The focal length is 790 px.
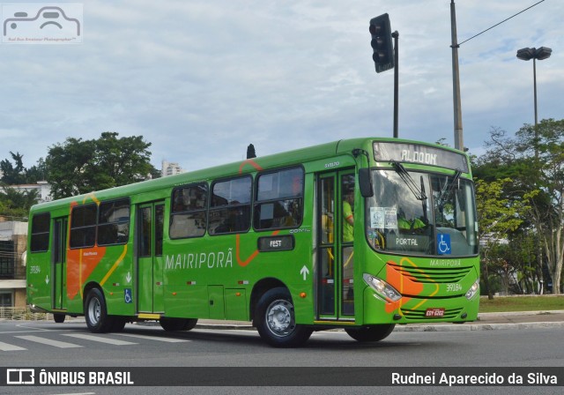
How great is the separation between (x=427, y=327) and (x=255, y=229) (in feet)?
22.4

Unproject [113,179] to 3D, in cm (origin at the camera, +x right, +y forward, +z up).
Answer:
(-1423, 6662, 152)

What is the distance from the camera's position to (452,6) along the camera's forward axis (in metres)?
21.2

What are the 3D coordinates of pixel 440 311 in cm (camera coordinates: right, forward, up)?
(253, 1262, -182)

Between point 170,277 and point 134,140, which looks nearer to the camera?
point 170,277

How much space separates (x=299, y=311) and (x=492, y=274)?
54.5m

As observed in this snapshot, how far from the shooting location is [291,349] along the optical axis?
1305 centimetres

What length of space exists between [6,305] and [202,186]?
2030 inches

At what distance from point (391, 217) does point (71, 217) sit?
10627 millimetres

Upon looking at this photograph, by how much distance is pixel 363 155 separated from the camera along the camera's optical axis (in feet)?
41.1

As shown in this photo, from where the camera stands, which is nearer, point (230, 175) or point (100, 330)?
point (230, 175)

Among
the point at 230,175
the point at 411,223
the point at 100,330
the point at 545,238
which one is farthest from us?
the point at 545,238

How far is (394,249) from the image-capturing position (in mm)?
12281

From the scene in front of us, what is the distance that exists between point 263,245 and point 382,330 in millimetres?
2743

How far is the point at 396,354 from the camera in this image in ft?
38.7

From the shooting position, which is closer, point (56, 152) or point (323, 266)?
point (323, 266)

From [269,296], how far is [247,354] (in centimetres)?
152

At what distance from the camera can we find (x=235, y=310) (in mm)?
14523

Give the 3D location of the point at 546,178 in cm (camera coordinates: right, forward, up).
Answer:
(1468, 4381, 105)

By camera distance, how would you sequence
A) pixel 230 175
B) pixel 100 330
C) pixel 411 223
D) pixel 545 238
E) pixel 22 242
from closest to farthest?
pixel 411 223 < pixel 230 175 < pixel 100 330 < pixel 545 238 < pixel 22 242

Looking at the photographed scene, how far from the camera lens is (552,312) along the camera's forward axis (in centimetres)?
2388

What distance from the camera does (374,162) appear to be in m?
12.5

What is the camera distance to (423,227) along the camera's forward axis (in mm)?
12625
